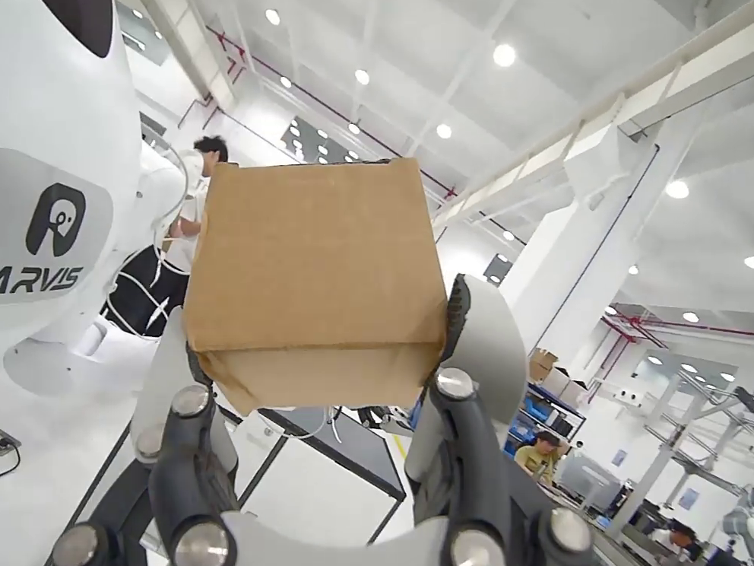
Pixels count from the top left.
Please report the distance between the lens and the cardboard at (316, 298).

10.3 cm

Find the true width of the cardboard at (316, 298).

7.3 cm

